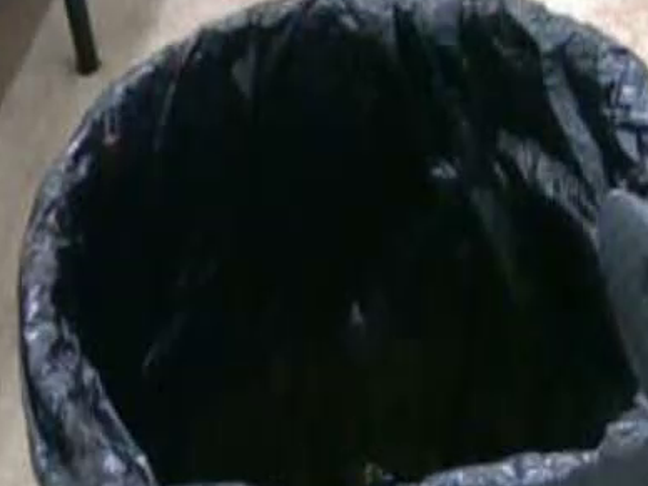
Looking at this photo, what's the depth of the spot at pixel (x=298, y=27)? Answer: It's roughly 40.0cm from the lens.
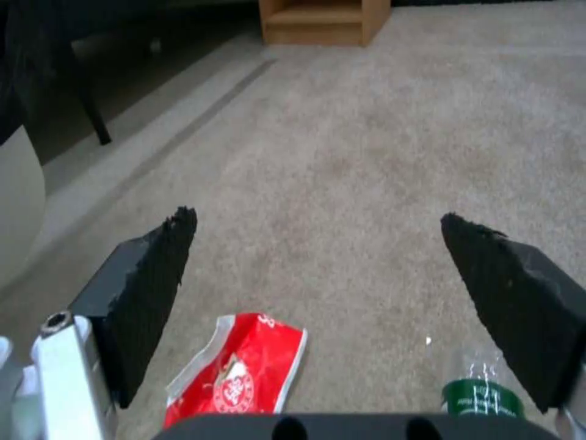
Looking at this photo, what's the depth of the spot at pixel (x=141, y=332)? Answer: It's roughly 8.3cm from the lens.
